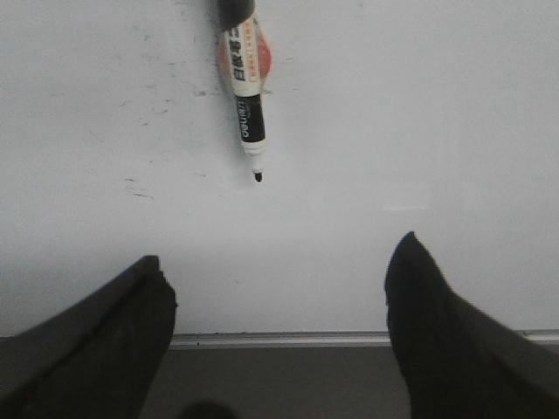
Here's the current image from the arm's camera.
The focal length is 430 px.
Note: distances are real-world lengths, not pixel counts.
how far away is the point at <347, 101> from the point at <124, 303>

About 205 millimeters.

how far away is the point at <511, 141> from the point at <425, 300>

About 229 millimeters.

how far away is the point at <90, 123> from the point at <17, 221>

About 99 millimeters.

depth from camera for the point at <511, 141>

About 281 millimeters.

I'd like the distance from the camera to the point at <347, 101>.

About 263 millimeters.

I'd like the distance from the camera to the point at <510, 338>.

About 76 millimeters.

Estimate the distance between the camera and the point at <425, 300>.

About 93 millimeters.

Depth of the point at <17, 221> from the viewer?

About 304 millimeters.

